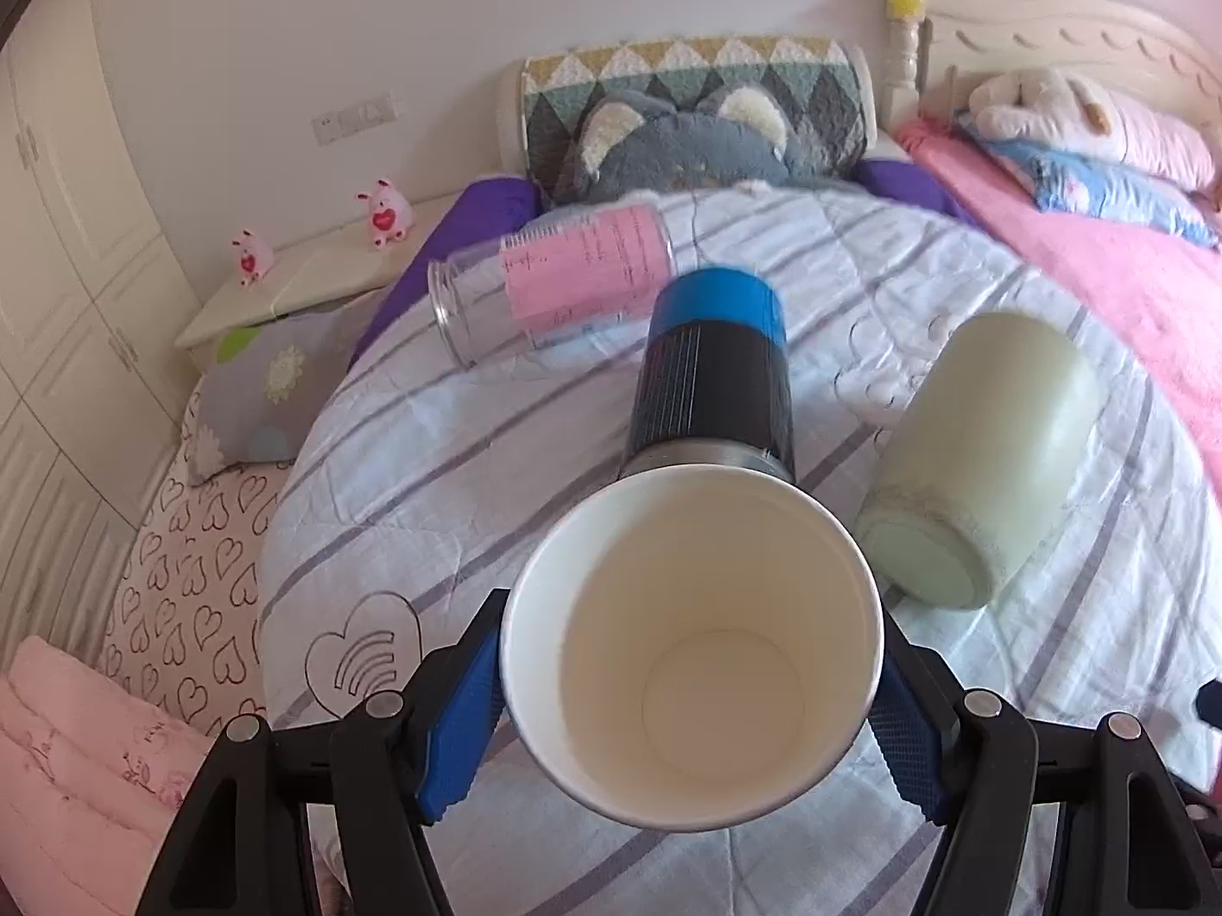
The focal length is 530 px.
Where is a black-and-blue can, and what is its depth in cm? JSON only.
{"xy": [713, 382], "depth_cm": 18.7}
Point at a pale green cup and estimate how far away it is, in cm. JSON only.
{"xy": [977, 486], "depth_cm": 14.9}
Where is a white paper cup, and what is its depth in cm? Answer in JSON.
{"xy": [692, 667], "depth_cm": 12.7}
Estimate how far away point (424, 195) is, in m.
1.135
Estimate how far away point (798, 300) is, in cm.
31.1
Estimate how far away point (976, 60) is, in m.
0.815
